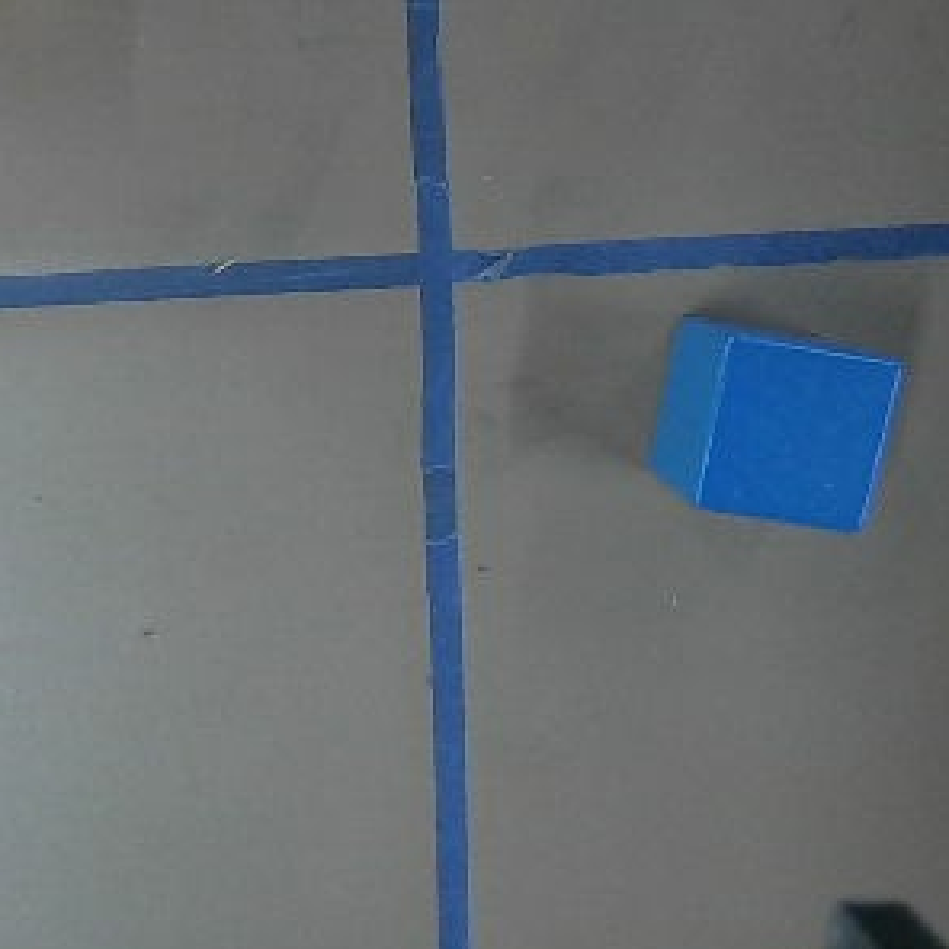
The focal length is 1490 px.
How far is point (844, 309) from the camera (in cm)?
44.6
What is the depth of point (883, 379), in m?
0.398
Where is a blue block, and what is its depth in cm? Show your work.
Location: (777, 421)
Edges: (664, 405), (884, 450)
Size in pixels = sqrt((884 - 664)^2 + (450 - 405)^2) = 225 px
True size ≈ 6.1 cm
Depth = focal length * true size / size in pixels = 1490 * 6.1 / 225 = 40.4 cm
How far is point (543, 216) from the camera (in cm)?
44.2
